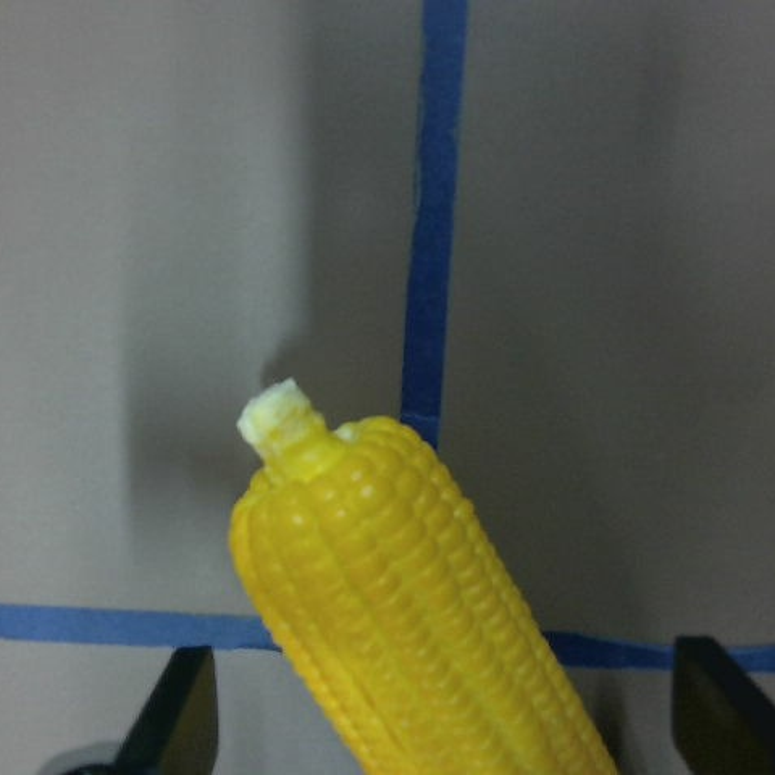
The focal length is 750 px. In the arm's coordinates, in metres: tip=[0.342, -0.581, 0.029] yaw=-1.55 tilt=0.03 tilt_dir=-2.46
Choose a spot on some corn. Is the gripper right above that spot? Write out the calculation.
Corn: pixel (370, 572)
Spot straight below the gripper: (438, 658)
Gap right in the picture ~ -0.013 m
Gap up in the picture ~ 0.026 m
Picture right, in the arm's axes = (cos(yaw), sin(yaw)) = (cos(-1.55), sin(-1.55)) = (0.021, -1.000)
Picture up, in the arm's axes = (-sin(yaw), cos(yaw)) = (1.000, 0.021)
Move = gap right * picture right + gap up * picture up = -0.013 * (0.021, -1.000) + 0.026 * (1.000, 0.021) = (0.026, 0.014) m
Goal = tip + move = (0.342, -0.581) + (0.026, 0.014) = (0.368, -0.567) m
Length of the move = sqrt(0.026**2 + 0.014**2) = 0.030 m
Lined up (within 0.02 m)? 0.030 >= 0.02, so no
